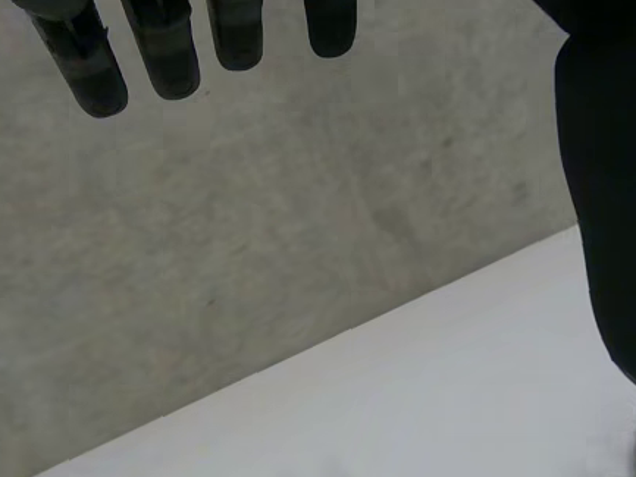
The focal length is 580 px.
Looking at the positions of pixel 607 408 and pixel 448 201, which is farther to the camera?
pixel 448 201

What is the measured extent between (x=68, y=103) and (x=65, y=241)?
0.484 ft

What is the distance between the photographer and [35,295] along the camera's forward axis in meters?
0.637

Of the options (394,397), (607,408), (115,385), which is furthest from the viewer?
(115,385)

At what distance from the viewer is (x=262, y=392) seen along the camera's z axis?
61.3 centimetres

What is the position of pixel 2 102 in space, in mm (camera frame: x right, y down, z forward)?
(-327, -141, 623)

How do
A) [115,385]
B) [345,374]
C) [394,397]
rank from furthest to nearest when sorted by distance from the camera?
[115,385], [345,374], [394,397]

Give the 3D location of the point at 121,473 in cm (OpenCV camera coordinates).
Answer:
(-18.9, 22.7, 55.3)

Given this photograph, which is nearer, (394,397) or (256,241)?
(394,397)

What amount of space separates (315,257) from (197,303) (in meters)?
0.147

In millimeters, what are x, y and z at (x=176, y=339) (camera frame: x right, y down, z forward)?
(-161, 117, 668)

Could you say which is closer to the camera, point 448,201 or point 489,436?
point 489,436

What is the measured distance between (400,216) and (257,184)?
7.09 inches

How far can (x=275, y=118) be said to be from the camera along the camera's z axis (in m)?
0.683

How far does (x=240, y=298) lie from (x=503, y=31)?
1.552 ft

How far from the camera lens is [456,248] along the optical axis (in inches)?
28.97

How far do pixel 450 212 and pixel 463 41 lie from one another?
0.214 m

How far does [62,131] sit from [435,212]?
43.8 cm

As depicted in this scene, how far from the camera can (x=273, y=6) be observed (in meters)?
0.679

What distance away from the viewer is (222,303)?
677 millimetres

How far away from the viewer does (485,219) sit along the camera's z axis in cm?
74.3

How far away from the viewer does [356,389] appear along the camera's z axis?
0.518m

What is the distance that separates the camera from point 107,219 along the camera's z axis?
649 mm
